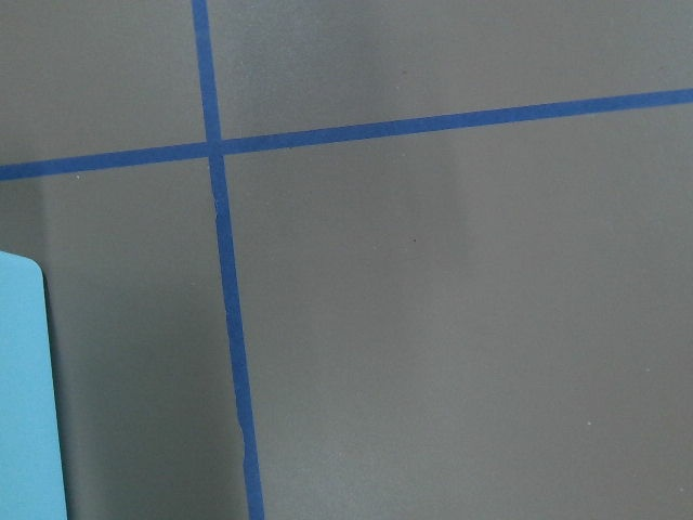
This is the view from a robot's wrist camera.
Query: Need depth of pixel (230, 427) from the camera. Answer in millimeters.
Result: ~329 mm.
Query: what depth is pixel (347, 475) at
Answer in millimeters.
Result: ~331 mm.
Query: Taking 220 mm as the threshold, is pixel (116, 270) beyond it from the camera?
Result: Yes.
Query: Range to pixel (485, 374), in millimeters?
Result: ~339 mm.
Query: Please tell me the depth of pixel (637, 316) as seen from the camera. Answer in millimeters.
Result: ~345 mm.
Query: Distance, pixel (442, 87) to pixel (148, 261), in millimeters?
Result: ~232 mm.
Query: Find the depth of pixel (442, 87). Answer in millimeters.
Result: ~346 mm.
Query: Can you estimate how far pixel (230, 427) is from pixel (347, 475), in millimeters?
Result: ~84 mm.
